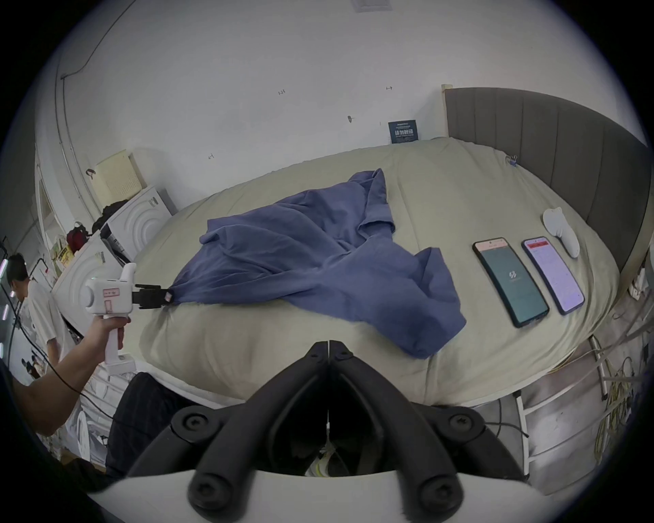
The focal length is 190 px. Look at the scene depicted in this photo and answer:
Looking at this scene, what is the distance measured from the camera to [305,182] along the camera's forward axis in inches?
27.79

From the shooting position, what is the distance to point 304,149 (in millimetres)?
1082

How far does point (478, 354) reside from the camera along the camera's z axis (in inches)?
6.59

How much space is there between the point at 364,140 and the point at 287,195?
2.410 ft

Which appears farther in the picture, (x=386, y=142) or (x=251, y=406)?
(x=386, y=142)

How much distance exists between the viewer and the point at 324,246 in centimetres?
35.9

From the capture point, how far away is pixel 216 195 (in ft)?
3.560

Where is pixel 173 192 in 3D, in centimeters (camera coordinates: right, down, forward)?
(-135.2, -61.1, 127.7)

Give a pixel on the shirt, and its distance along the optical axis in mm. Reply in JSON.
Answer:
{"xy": [319, 255], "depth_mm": 352}

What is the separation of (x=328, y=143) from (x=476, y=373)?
125.0 centimetres

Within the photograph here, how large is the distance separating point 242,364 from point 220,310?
130mm

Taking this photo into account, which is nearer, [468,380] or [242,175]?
[468,380]

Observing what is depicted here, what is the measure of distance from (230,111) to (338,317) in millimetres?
1368

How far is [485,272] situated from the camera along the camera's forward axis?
0.238m

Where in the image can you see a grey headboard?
[566, 148]

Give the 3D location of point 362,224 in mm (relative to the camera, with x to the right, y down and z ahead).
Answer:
(70, -74, 373)

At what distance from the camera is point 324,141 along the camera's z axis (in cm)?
104.4

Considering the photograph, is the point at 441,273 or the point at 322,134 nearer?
the point at 441,273

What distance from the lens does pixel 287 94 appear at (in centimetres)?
84.2
